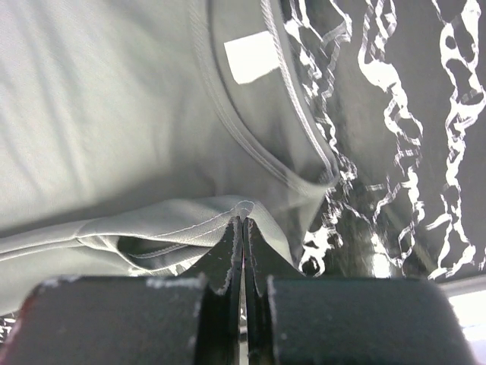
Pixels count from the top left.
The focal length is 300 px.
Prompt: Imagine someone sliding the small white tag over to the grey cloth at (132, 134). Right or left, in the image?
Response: left

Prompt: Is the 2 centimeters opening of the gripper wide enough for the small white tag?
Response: no

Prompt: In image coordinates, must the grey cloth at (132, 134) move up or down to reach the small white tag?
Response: up

